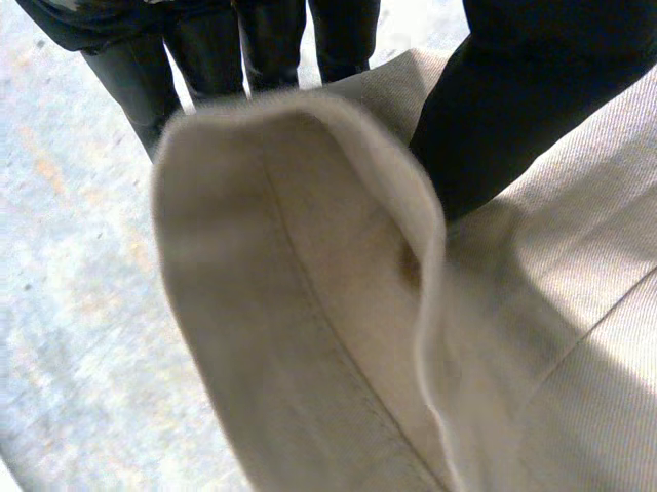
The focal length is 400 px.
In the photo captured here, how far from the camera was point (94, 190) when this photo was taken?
53.0 centimetres

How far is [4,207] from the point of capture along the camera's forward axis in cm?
50.7

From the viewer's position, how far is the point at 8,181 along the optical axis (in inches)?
20.01

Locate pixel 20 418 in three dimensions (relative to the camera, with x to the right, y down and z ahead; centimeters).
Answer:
(-39.2, 21.5, 50.6)

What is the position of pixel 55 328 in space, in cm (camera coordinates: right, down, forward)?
(-35.4, 10.3, 51.8)

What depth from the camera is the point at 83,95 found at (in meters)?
0.516

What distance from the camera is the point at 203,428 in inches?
21.43

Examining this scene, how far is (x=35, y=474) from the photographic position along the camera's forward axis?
50.7 cm

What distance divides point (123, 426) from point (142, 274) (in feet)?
0.665

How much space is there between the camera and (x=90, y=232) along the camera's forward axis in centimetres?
52.9

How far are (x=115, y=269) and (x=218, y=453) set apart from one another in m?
0.286

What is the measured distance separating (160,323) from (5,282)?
0.645ft

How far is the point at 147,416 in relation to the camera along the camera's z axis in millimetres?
533

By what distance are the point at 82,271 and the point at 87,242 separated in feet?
0.126

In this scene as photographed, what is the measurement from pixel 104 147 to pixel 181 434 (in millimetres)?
398

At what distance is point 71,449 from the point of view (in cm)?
51.5

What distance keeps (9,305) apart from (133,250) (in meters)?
0.164

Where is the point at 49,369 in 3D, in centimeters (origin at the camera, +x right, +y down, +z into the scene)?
(-36.0, 15.5, 51.4)
